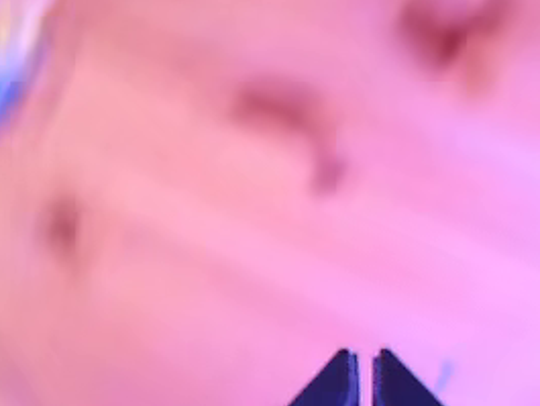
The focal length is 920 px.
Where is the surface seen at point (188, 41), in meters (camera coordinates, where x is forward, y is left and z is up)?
(0.400, 0.035, 0.069)

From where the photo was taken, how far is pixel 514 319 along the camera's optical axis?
0.307m

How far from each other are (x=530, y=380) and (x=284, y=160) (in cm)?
12.6

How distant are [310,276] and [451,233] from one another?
53 millimetres

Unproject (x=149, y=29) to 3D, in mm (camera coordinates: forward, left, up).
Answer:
(407, 52, 76)

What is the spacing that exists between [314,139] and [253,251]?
2.16 inches

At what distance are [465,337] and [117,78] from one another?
0.184 metres

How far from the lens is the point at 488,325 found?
30.7 centimetres

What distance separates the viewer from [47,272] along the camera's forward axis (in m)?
0.344

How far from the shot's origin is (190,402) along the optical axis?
0.308m

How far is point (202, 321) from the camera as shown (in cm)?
32.4

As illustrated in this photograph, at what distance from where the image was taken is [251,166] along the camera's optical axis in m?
0.358

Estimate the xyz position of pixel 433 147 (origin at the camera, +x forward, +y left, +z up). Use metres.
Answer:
(0.351, -0.063, 0.021)

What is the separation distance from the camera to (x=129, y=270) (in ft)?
1.114

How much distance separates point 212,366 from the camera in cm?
31.4

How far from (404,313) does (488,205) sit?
54mm

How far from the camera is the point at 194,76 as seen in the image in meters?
0.388

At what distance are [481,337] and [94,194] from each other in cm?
15.6
